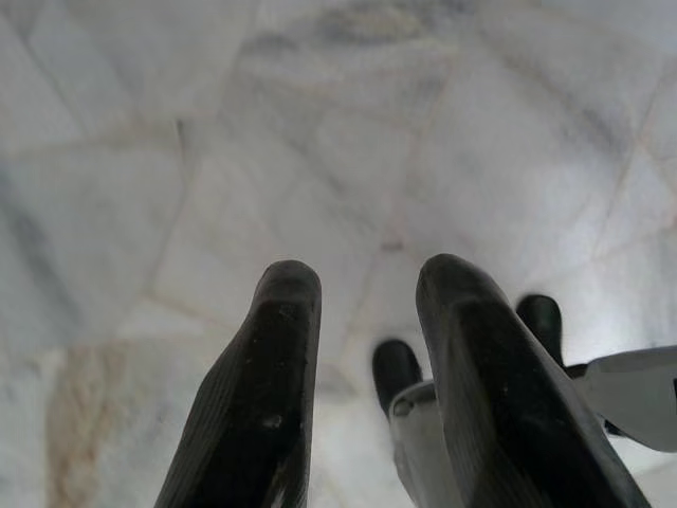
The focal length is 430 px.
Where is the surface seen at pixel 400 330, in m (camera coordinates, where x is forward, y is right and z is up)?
(0.643, 0.088, -0.116)

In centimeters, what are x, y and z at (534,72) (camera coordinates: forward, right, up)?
(65.6, 29.9, 28.2)

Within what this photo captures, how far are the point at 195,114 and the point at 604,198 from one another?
0.65 meters

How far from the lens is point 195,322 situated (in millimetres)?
655

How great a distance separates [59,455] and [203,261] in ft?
1.23

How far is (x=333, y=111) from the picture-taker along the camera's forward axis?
2.164ft

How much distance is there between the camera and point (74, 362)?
66.1 cm

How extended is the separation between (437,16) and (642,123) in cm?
35.8

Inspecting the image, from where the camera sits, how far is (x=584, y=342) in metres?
0.64

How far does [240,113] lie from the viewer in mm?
666

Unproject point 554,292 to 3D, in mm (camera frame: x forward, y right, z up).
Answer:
(644, 323, -59)

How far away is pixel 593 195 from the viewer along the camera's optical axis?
649mm

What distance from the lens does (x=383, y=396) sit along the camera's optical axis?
61.7 cm

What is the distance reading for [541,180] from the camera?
65.0 centimetres

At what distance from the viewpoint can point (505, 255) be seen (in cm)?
64.6

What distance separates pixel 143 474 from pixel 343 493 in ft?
1.01

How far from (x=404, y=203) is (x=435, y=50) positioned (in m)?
0.25

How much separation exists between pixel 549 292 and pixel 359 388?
323 millimetres
